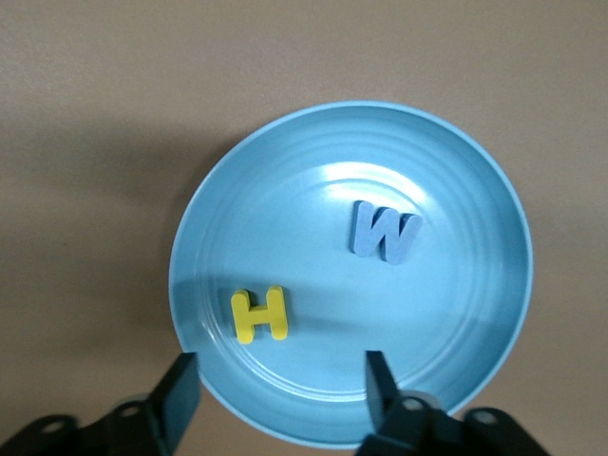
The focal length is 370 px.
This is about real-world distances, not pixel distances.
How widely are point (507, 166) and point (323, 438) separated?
0.195m

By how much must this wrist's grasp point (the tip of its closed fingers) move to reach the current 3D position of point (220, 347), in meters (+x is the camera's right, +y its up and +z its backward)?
(-0.038, -0.008, -0.047)

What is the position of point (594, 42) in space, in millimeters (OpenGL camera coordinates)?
(163, 106, -206)

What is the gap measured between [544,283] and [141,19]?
28.0 cm

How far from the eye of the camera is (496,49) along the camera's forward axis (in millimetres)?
203

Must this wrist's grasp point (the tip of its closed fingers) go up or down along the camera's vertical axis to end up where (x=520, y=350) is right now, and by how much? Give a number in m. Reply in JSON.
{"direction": "down", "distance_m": 0.020}

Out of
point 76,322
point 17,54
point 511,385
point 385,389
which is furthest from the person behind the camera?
point 511,385

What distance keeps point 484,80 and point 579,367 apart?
0.662 feet

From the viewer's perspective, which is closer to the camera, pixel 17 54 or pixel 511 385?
pixel 17 54

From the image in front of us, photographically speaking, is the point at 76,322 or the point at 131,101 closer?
the point at 131,101

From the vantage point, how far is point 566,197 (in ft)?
0.732

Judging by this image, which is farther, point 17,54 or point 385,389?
point 17,54

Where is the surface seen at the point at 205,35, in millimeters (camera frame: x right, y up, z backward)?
(-52, 101, -190)

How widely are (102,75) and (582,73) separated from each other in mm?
266

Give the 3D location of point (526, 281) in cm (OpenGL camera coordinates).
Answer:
(12.3, -2.9, -20.3)

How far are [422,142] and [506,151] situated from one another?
0.196ft

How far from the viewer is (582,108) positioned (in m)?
0.213

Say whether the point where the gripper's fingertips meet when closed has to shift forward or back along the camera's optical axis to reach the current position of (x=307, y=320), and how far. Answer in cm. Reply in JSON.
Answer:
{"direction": "forward", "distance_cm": 5.5}

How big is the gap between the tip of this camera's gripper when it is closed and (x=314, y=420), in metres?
0.081

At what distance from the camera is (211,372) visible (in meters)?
0.205

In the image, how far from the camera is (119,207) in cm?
20.3

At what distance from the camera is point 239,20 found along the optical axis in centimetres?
19.0

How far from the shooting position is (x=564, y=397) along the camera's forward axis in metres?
0.251

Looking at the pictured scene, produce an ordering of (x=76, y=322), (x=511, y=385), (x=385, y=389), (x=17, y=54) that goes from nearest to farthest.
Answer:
1. (x=385, y=389)
2. (x=17, y=54)
3. (x=76, y=322)
4. (x=511, y=385)

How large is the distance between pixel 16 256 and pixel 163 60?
5.36 inches

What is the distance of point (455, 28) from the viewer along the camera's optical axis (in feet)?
0.652

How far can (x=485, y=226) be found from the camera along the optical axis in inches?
8.25
